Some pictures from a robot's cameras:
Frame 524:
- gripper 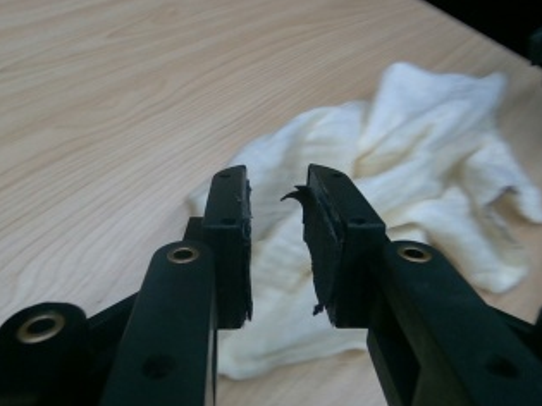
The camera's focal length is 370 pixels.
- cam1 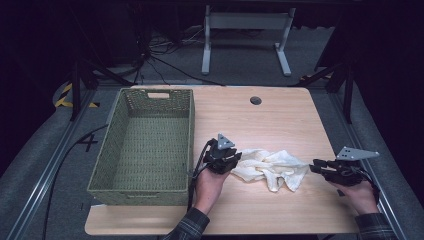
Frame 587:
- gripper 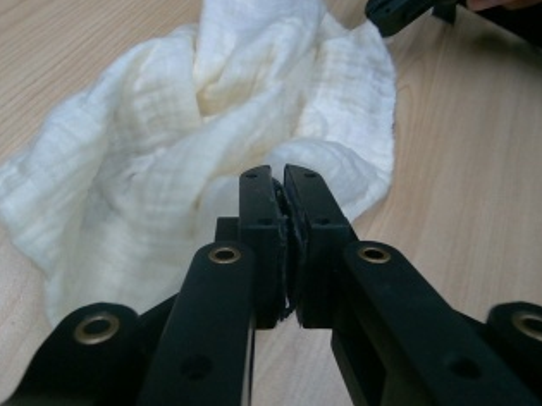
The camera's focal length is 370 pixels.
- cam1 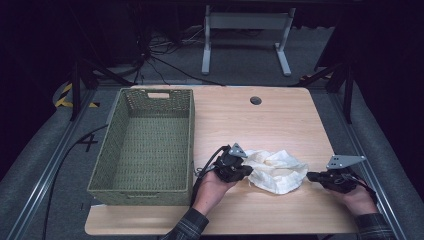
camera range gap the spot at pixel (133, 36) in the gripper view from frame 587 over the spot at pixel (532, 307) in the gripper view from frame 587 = 15.6 cm
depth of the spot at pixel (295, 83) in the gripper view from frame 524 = 27.5 cm
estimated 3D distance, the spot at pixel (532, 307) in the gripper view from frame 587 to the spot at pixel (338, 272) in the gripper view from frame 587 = 3.3 cm
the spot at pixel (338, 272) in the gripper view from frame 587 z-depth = 7.8 cm
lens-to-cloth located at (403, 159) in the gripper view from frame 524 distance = 22.1 cm
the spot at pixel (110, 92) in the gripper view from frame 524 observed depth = 23.4 cm
